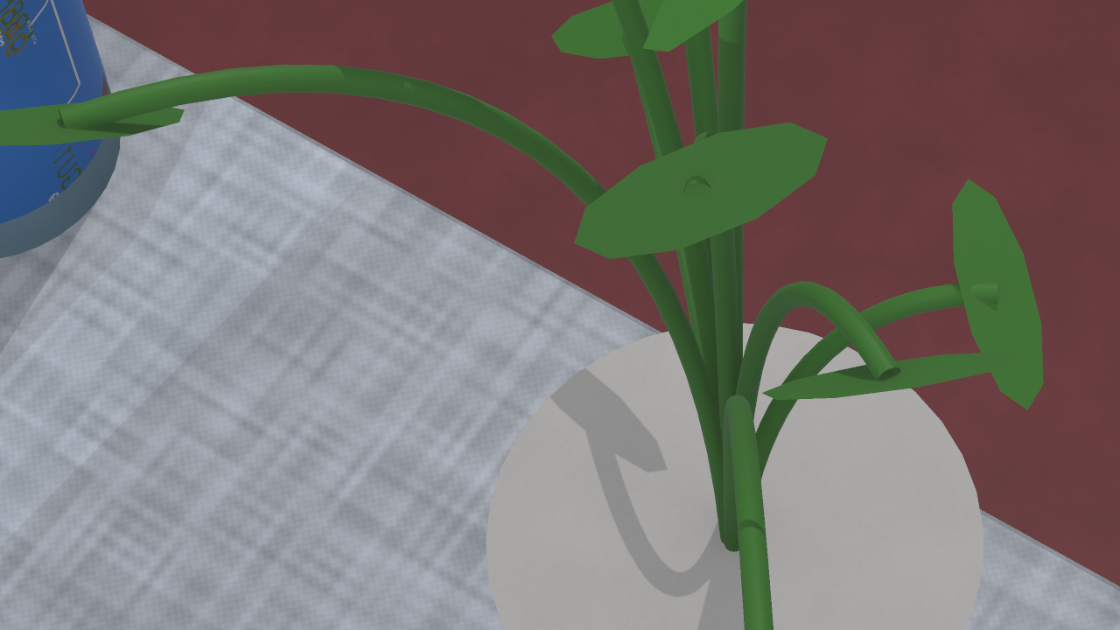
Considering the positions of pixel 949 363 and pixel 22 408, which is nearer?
pixel 949 363

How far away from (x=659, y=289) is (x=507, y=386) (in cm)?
22.1

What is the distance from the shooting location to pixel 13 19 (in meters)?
0.691

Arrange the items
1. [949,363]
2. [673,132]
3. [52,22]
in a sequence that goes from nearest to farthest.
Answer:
[949,363] → [673,132] → [52,22]

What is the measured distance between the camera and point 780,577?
0.600 metres

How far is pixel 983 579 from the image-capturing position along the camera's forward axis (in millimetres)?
696

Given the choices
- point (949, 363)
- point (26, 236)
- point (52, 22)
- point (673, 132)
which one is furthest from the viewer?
point (26, 236)

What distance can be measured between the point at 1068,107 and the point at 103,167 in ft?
3.886

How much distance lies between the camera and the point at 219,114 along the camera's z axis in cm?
77.5

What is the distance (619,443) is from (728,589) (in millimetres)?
40

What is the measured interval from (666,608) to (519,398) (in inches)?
5.43

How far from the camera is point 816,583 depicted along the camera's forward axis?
599 mm

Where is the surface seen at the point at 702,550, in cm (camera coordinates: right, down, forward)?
(2.8, 4.7, 60.4)

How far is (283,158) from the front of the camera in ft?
2.517

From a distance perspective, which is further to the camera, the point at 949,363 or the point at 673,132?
the point at 673,132

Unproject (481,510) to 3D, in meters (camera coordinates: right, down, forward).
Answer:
(-0.018, 0.046, 0.713)

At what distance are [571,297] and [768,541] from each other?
0.150 m

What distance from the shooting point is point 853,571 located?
60.0 centimetres

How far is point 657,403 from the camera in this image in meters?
0.622

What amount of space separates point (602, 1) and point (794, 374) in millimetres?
1392

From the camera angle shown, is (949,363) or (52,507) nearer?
(949,363)

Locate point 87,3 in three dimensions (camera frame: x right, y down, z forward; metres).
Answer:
(-0.303, -0.200, 1.946)

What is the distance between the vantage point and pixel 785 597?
59.8cm
